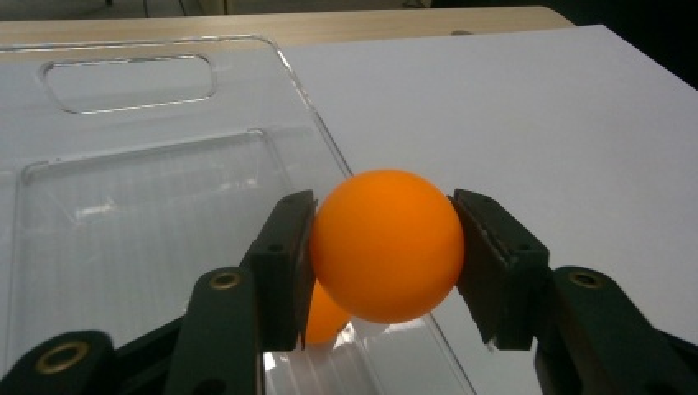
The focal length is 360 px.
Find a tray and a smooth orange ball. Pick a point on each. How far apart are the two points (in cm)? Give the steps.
Tray: at (165, 134), depth ≈ 25.7 cm
Smooth orange ball: at (386, 236), depth ≈ 6.9 cm
Offset across the image ≈ 15.0 cm
Depth offset = 25.7 − 6.9 = 18.8 cm
Total distance = √(offset across the image² + depth offset²) = √(15.0² + 18.8²) = 24.1 cm
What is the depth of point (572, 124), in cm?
36.9
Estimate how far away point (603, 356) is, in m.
0.049
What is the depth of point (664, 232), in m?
0.295
